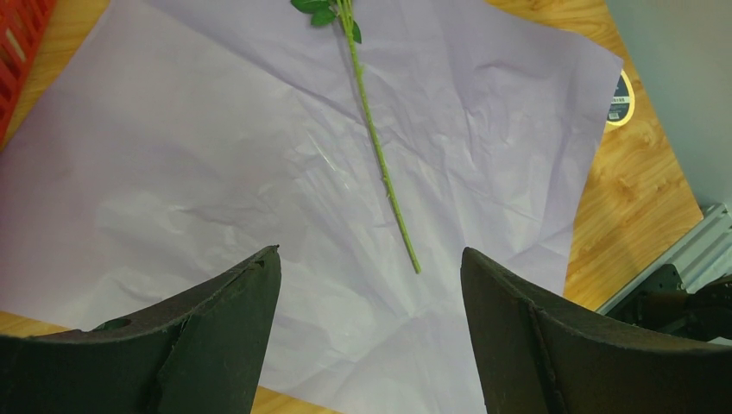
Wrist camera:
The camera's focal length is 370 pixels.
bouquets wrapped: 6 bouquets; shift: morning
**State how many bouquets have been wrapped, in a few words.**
6 bouquets

**Compute the norm of the vector from the wrapping paper seen at (216, 172) to the point at (689, 42). Answer in cm. Answer in a sentence.**
The Euclidean distance from the wrapping paper seen at (216, 172) to the point at (689, 42) measures 74.0 centimetres.

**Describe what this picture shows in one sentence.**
A green flower stem lies on a sheet of pale purple paper on a wooden surface, with two dark gripper fingers in the foreground.

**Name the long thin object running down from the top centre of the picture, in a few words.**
A green flower stem

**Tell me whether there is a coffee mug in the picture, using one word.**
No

